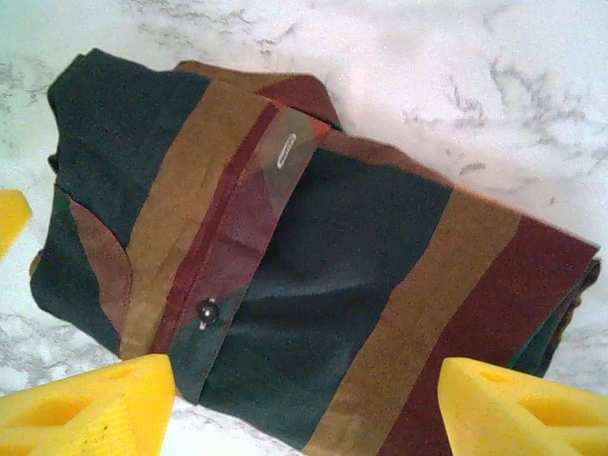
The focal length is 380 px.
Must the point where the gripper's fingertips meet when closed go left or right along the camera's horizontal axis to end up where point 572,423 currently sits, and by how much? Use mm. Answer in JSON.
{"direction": "right", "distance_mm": 49}

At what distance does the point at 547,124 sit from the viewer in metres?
0.21

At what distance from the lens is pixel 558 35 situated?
0.687 ft

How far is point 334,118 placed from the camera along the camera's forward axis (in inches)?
8.97

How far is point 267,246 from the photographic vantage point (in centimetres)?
20.9

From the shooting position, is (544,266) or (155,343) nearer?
(544,266)

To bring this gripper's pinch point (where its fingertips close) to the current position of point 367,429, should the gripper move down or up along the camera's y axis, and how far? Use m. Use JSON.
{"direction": "down", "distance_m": 0.072}

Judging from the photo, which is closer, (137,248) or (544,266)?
(544,266)

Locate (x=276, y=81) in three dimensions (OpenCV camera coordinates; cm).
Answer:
(-1.7, -9.3, 23.1)

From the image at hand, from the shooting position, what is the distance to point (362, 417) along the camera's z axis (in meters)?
0.20

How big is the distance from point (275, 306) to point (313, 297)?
0.074 ft

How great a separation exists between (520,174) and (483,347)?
10.4 cm

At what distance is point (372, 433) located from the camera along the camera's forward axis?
7.94 inches

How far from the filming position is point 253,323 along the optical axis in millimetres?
217

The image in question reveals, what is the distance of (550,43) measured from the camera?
211 mm

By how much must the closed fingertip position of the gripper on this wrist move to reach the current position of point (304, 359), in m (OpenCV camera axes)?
(0.000, 0.037, 0.118)

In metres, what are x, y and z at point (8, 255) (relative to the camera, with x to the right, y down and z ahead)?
(-0.264, 0.021, 0.330)

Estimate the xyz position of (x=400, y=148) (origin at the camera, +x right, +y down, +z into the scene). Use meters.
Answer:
(0.061, -0.052, 0.236)

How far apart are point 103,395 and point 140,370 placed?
0.01 meters

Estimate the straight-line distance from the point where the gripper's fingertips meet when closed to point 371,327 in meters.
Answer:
0.12

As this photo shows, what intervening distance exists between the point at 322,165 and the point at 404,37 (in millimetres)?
99

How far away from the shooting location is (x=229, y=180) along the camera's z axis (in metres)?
0.20

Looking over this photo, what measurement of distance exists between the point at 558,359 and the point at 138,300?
255mm

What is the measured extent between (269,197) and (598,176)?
18.6 cm
